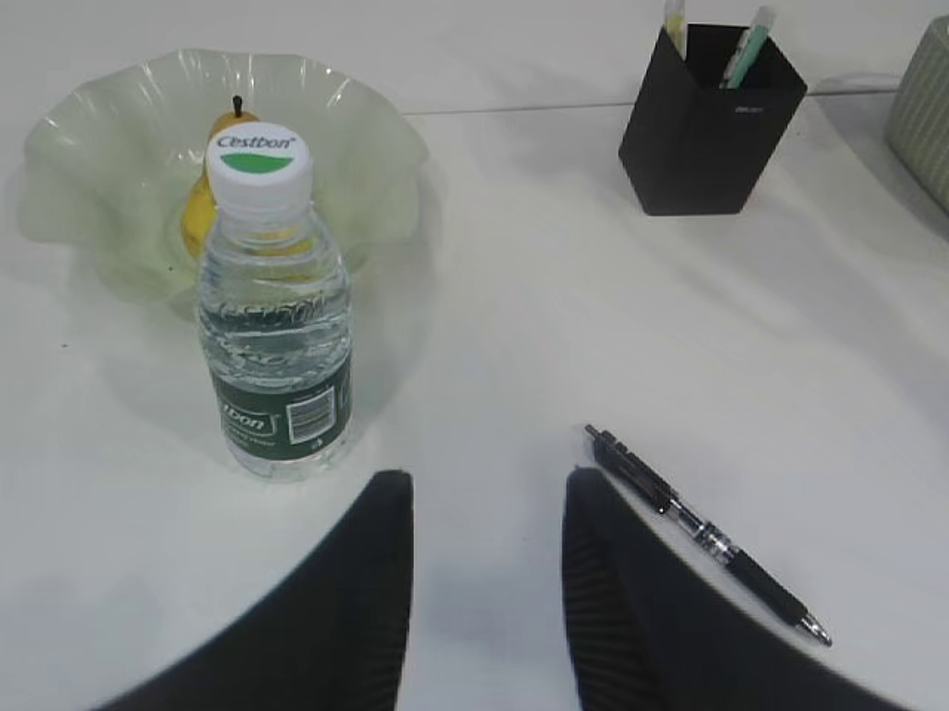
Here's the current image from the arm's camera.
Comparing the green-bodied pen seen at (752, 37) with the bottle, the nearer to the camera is the bottle.
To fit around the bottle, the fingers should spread 5.4 cm.
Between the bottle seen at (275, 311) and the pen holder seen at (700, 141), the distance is 31.6 cm.
